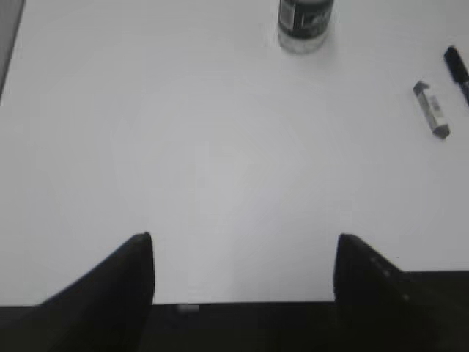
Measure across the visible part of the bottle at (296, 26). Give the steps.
True size ≈ 5.5 cm
Edge pixels: (278, 26), (327, 26)
Apparent size = 327 - 278 = 49 px
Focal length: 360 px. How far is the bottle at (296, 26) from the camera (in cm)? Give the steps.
Depth = focal length × true size / apparent size = 360 × 5.5 / 49 = 40.4 cm
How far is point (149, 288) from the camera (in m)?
0.116
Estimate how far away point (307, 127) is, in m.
0.399
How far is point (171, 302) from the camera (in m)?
0.339
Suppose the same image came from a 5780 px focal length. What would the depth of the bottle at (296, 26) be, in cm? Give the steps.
Depth = focal length × true size / apparent size = 5780 × 5.5 / 49 = 648.8 cm
